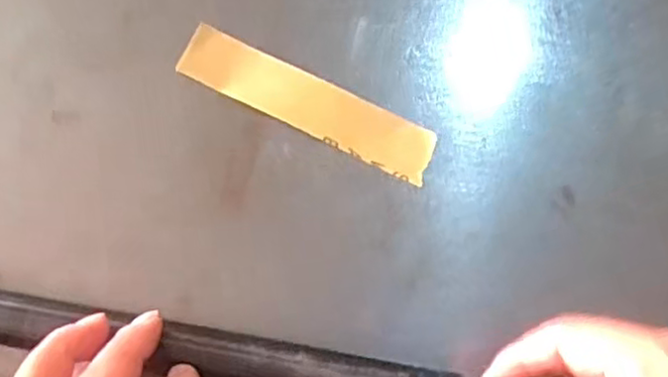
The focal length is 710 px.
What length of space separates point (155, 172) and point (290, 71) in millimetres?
82

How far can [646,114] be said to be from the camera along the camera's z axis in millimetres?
342

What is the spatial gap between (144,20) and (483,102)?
0.573 feet

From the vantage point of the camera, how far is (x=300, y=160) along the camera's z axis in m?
0.341

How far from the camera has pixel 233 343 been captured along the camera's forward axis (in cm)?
30.6

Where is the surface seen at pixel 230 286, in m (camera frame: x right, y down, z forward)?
(-0.048, 0.046, 0.331)

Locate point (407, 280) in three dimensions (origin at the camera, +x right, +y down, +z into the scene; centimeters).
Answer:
(3.4, 4.3, 32.9)

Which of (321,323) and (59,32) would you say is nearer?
(321,323)

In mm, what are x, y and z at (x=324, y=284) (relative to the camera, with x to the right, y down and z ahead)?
(-4, 44, 329)

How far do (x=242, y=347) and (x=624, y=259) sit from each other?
18.1 centimetres

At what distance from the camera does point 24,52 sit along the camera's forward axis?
1.178 ft

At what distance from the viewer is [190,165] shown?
344 mm

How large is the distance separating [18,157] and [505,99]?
0.790 ft

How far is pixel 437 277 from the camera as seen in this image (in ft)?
1.085

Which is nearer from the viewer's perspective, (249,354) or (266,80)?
(249,354)

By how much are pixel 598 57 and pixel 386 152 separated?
0.380ft

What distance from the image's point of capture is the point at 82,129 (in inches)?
13.70

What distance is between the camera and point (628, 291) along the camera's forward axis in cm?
32.7

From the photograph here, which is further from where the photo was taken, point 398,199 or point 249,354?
point 398,199

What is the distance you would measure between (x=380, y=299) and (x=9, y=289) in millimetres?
173

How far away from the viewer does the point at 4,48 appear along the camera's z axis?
360 mm
